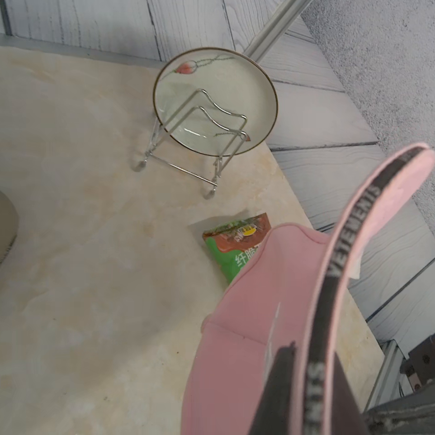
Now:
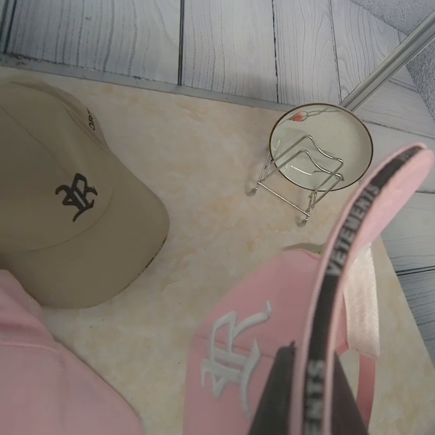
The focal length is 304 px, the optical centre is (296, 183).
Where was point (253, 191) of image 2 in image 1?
[142, 165]
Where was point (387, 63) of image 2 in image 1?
[282, 13]
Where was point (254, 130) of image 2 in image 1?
[133, 92]
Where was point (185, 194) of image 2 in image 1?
[41, 179]
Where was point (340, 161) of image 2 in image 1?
[243, 118]
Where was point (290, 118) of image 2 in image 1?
[174, 70]
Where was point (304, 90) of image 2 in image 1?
[192, 44]
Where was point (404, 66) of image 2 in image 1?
[298, 16]
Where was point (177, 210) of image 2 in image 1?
[31, 202]
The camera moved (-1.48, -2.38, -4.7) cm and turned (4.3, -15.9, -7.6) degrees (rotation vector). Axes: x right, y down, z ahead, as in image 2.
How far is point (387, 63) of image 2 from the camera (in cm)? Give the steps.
Match in image 1: (282, 13)
Lens distortion: small, but non-square pixels can throw off triangulation
Estimated depth: about 69.9 cm
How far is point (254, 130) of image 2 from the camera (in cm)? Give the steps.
Match in image 1: (133, 92)
Lens distortion: small, but non-square pixels can throw off triangulation
Estimated depth: about 60.7 cm
